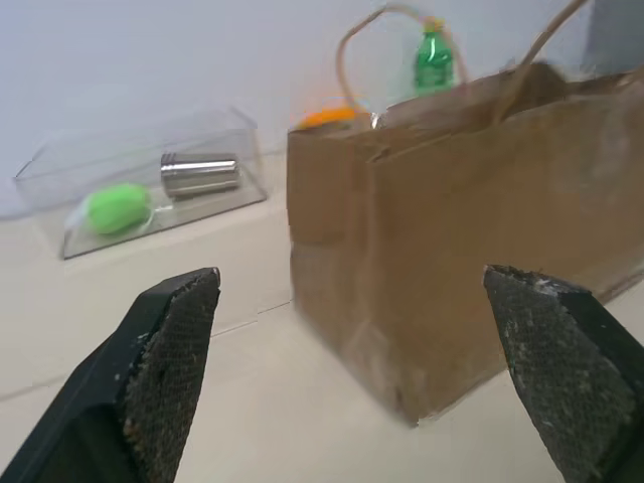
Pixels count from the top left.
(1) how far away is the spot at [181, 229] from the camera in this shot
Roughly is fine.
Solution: 438 millimeters
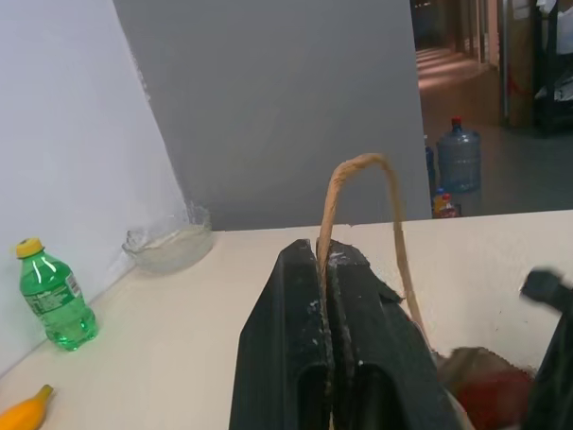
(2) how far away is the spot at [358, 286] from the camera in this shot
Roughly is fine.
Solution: 72 millimeters
